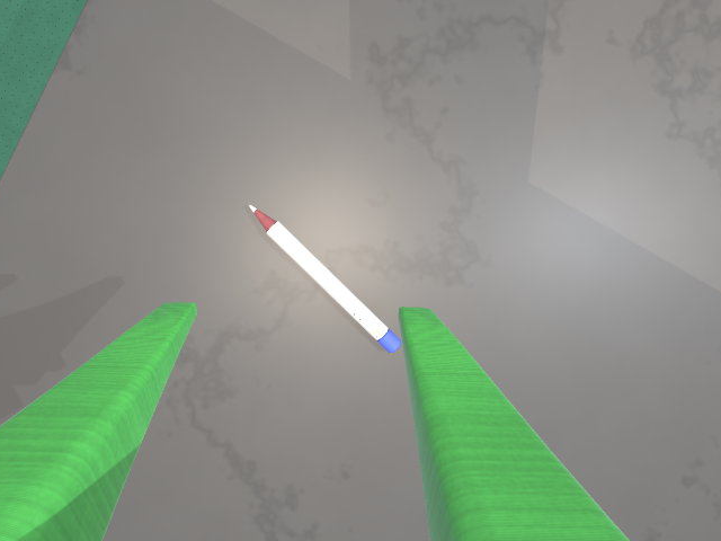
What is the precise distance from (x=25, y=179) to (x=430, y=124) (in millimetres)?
246

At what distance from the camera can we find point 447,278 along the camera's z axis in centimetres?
26.7

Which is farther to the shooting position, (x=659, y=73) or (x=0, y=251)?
(x=659, y=73)

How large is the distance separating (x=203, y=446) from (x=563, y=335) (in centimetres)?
24.2

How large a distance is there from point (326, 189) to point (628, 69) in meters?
0.20

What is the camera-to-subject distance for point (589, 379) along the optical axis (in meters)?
0.28

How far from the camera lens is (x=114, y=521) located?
261 millimetres

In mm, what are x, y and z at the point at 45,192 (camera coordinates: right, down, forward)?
(-189, -47, 242)

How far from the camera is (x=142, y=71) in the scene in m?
0.24

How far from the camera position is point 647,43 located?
0.27 meters

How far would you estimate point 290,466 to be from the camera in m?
0.27

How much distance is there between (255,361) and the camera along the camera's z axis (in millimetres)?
261

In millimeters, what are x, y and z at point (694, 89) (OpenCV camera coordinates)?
(208, -113, 271)

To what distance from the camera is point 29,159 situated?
0.24 metres

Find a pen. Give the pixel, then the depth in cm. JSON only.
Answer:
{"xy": [328, 282], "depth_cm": 25.0}

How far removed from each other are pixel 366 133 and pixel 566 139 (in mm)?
124
